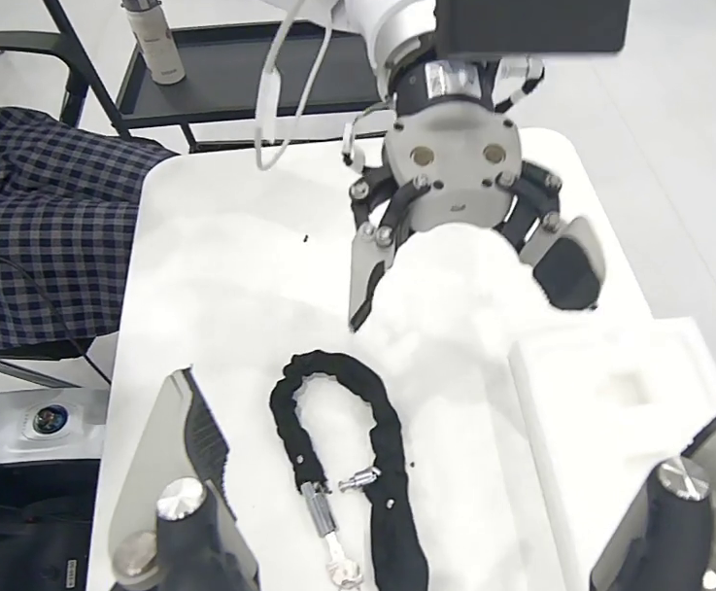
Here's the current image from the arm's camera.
- Give the depth of the short metal pin @ (358, 481) relative to the camera.
- 418 millimeters
- Tell me if the small silver key @ (343, 574) is beyond 500 millimeters from the camera. Yes or no?
- No
- Depth estimate for the silver lock cylinder @ (318, 510), please.
- 417 millimeters
- Tell me how far into the scene the point at (255, 299) sits, measured from the camera.
- 558 millimeters
- Which is closest to the camera between the point at (333, 195) and the point at (649, 104)?
- The point at (333, 195)
- How far is the silver lock cylinder @ (318, 510) to the point at (255, 299)?
- 249 millimeters
